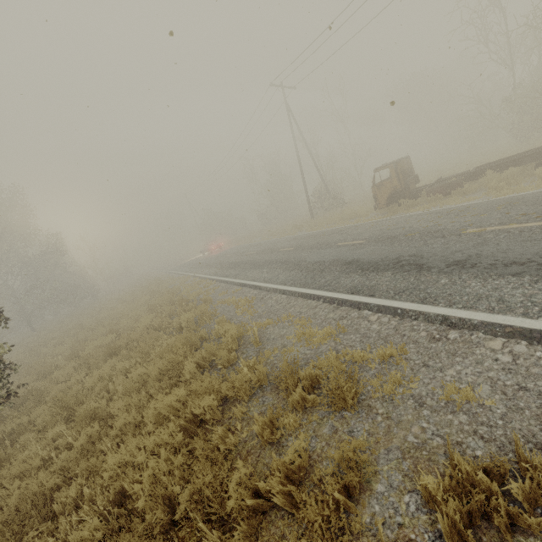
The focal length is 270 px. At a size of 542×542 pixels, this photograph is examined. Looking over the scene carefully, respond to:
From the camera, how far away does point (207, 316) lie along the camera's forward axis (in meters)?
9.22

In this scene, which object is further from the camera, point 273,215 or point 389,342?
point 273,215

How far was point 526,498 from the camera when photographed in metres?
1.97

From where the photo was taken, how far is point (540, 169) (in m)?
9.69

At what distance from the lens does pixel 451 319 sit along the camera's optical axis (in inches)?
167

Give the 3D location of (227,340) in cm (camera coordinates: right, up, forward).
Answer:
(-103, -165, 639)

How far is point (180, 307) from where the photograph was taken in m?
11.3

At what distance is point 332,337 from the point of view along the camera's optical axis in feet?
17.0

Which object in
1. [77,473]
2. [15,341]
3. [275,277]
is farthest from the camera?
[15,341]

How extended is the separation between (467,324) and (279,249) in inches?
496

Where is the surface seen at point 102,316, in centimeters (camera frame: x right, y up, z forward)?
(-1138, -307, 1834)

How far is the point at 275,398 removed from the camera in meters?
4.28

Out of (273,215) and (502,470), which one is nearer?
(502,470)

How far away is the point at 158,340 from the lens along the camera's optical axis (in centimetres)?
868

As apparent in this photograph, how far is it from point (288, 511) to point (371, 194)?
2658 centimetres

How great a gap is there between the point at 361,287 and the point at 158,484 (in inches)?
208

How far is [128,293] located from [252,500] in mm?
24960

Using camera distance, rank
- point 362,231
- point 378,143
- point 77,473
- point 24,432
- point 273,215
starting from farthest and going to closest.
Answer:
point 378,143 → point 273,215 → point 362,231 → point 24,432 → point 77,473

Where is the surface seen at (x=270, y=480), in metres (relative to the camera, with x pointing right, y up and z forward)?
(0.00, -2.06, 2.66)

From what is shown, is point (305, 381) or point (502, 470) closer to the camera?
point (502, 470)

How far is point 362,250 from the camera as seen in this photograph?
9.16 meters

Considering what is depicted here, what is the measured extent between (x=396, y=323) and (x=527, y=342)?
1.76 meters
